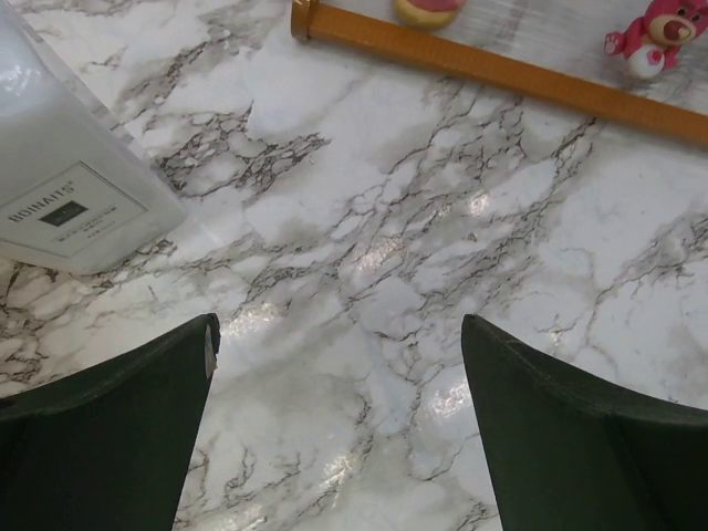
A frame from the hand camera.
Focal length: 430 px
Input: From this vantage point, how far off is pixel column 228, row 121?
Output: 28.9 cm
Input: Work out how far pixel column 585, row 127 is from pixel column 69, row 263.
Output: 35.2 cm
Input: Can you see whether pixel column 558, row 439 or pixel column 607, row 34 is farther from the camera?
Output: pixel column 607, row 34
Input: How big is the depth gap between pixel column 585, row 127 and pixel column 169, row 356?
Output: 20.8 cm
Input: Next, the distance between pixel column 558, row 439 and pixel column 169, row 356.
Output: 9.2 cm
